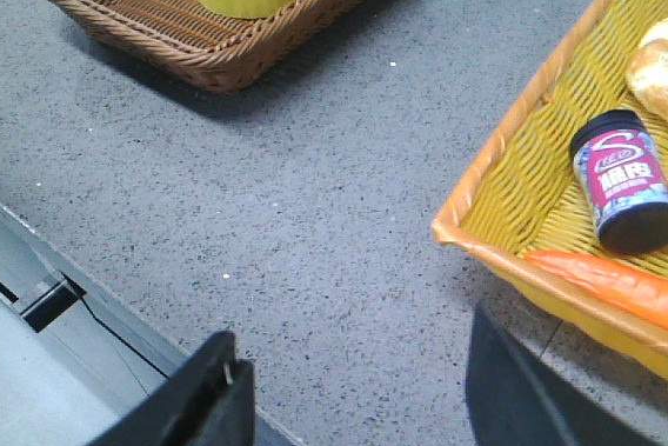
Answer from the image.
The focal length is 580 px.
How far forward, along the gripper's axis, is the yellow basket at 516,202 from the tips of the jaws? about 0.23m
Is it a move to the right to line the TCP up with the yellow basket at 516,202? yes
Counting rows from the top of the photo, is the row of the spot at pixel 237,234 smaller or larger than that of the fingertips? smaller
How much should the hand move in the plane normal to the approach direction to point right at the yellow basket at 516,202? right 0.10m, down 0.05m
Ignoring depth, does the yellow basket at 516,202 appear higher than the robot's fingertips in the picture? yes
